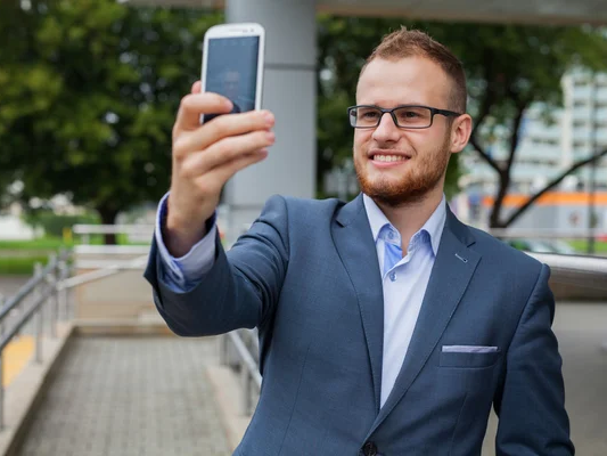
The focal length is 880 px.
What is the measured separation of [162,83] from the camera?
23.0 meters

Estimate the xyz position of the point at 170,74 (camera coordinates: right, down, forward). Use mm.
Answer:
(-3282, -3774, 21750)

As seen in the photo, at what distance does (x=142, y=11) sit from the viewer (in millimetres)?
23075

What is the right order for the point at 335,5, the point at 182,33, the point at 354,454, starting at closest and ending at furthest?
the point at 354,454 → the point at 335,5 → the point at 182,33

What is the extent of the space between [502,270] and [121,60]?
72.1 feet

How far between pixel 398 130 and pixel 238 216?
6.06 metres

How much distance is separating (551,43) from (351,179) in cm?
519

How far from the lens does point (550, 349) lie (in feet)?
6.19

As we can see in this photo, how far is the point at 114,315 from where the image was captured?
12890 mm

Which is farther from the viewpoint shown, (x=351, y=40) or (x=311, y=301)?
(x=351, y=40)

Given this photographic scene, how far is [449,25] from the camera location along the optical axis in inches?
676

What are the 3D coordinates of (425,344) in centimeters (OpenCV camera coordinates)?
(25, 24, 179)

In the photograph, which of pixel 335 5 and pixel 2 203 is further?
pixel 2 203

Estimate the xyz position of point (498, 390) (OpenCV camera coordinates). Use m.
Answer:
(0.42, 0.35, 1.89)

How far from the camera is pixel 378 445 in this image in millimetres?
1773

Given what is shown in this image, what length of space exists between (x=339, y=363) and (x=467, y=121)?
0.62m

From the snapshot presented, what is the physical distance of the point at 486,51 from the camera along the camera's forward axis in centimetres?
1823

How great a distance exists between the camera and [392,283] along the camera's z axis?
1.90 meters

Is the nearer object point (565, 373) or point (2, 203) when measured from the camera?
point (565, 373)

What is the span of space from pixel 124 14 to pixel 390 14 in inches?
514

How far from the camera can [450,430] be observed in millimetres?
1808

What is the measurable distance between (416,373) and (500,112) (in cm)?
1967

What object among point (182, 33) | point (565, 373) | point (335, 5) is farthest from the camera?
point (182, 33)
